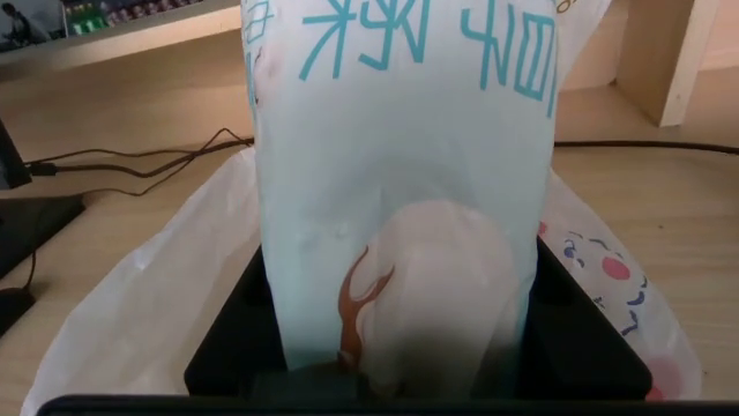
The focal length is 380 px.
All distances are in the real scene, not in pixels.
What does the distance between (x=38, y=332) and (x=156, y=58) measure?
0.330 m

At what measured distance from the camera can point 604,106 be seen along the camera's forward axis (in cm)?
40.2

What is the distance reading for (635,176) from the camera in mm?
318

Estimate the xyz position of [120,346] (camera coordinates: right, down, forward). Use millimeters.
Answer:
(-121, 66, 182)

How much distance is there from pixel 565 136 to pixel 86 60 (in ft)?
1.664

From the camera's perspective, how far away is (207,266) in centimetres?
25.9

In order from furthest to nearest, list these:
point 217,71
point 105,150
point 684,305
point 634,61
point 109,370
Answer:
point 105,150 > point 217,71 > point 634,61 > point 684,305 > point 109,370

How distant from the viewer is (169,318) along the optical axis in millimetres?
220

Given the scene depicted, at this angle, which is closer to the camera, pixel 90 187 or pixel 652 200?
pixel 652 200

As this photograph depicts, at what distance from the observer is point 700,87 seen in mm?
397

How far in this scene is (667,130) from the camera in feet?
1.161

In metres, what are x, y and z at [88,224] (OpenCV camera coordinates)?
(-0.344, 0.018, 0.460)

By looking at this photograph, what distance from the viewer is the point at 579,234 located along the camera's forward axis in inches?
7.08

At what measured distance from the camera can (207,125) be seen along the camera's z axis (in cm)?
53.3

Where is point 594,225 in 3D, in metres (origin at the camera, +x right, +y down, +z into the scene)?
(0.109, 0.008, 0.184)

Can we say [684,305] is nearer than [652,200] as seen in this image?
Yes

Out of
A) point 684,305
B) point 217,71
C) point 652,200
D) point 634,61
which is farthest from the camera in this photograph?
point 217,71

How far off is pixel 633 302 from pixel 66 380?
0.236 metres

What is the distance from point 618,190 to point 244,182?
0.982ft

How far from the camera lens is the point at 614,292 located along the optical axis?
16.2 centimetres

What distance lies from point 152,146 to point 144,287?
0.442 metres

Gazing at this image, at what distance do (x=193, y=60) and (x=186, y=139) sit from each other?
127mm

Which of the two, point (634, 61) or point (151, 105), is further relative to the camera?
point (151, 105)
